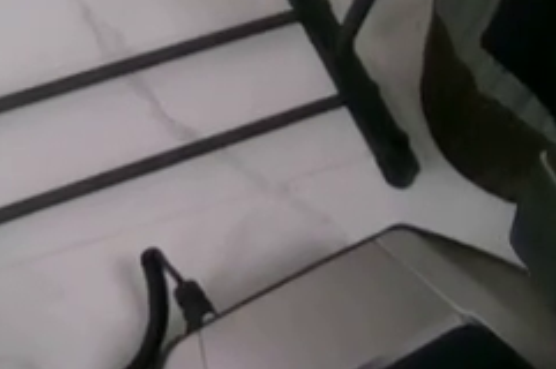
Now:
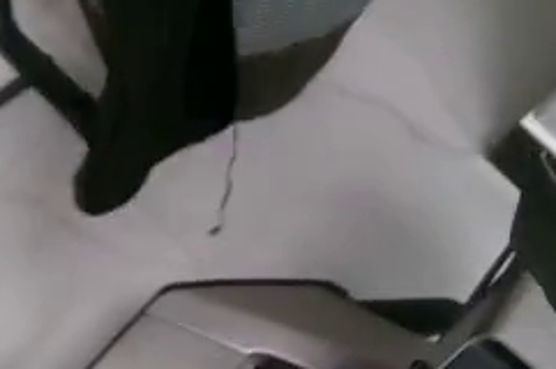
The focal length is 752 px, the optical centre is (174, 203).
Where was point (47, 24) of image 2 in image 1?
[377, 52]
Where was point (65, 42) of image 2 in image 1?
[389, 76]
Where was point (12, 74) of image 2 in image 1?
[331, 90]
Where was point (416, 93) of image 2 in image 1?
out of view
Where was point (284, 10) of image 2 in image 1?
out of view
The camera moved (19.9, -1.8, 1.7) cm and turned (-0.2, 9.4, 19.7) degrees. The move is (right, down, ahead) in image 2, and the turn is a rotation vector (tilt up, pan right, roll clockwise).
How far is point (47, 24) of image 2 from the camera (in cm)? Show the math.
Same point in image 1: (377, 52)
Lens distortion: small
With the camera's turn undone = (377, 52) rotated by (0.2, -9.4, -19.7) degrees = (191, 15)
Disparity in x = 191 − 47 = 144 px
Pixels from centre = 191 − 174 = 17 px
Depth = (focal length × move right − pixels from centre × move ahead) / disparity = (752 × 19.9 − 17 × 1.7) / 144 = (14964.8 − 28.9) / 144 = 14935.9 / 144 = 103.7 cm
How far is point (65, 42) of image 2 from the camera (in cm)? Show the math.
Same point in image 1: (389, 76)
Lens distortion: small
With the camera's turn undone = (389, 76) rotated by (0.2, -9.4, -19.7) degrees = (209, 34)
Disparity in x = 209 − 65 = 144 px
Pixels from centre = 209 − 174 = 35 px
Depth = (focal length × move right − pixels from centre × move ahead) / disparity = (752 × 19.9 − 35 × 1.7) / 144 = (14964.8 − 59.5) / 144 = 14905.3 / 144 = 103.5 cm
